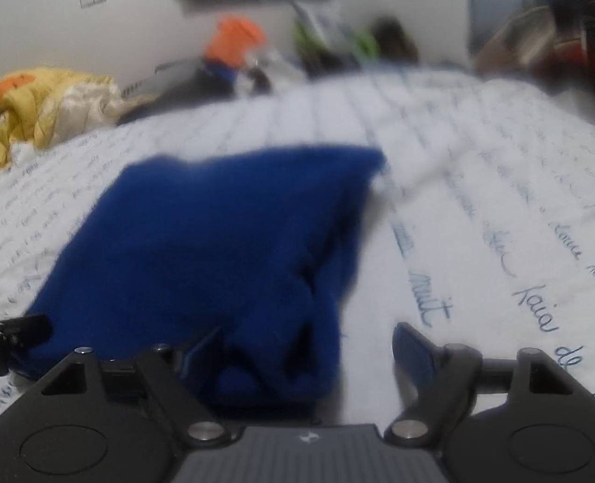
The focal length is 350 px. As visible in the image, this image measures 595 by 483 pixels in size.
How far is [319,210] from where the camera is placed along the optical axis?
0.20m

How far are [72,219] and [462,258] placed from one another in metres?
0.40

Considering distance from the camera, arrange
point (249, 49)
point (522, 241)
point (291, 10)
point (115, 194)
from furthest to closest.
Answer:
point (291, 10) > point (249, 49) > point (115, 194) > point (522, 241)

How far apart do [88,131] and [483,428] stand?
964 mm

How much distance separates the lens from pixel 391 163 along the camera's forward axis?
1.121 feet

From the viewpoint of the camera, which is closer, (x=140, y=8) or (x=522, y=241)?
(x=522, y=241)

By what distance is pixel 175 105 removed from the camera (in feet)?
2.54

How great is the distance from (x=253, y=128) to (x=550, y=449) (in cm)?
53.0

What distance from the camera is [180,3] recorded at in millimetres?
1809

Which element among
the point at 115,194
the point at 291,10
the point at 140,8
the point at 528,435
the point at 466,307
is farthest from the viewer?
the point at 291,10

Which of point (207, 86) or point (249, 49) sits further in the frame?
point (249, 49)

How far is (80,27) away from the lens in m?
1.57

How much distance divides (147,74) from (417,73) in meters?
1.90

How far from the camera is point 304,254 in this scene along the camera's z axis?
0.548ft

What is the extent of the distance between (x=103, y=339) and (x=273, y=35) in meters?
2.56

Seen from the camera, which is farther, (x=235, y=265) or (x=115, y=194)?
(x=115, y=194)

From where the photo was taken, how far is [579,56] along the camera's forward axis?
99.3cm

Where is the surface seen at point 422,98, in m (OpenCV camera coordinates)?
(0.225, -0.261, 0.567)

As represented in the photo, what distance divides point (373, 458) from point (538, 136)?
1.677ft

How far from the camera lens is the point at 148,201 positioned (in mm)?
248

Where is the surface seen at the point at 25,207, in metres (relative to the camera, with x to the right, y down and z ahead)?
(-0.413, -0.053, 0.409)

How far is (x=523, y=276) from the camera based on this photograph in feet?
0.62

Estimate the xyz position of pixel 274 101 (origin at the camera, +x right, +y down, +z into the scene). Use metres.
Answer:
(-0.047, -0.284, 0.664)
